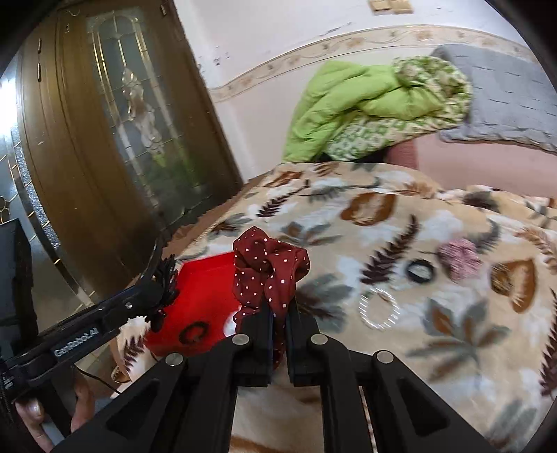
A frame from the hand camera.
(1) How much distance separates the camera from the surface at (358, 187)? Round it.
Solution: 52 cm, roughly.
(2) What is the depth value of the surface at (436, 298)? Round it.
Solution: Approximately 25 cm.
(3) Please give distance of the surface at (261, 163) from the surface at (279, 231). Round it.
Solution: About 82 cm, straight-line.
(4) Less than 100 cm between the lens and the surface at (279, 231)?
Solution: yep
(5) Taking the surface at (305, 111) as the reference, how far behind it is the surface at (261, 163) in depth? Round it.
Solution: by 49 cm
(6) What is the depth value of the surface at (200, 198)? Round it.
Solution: Maybe 107 cm.
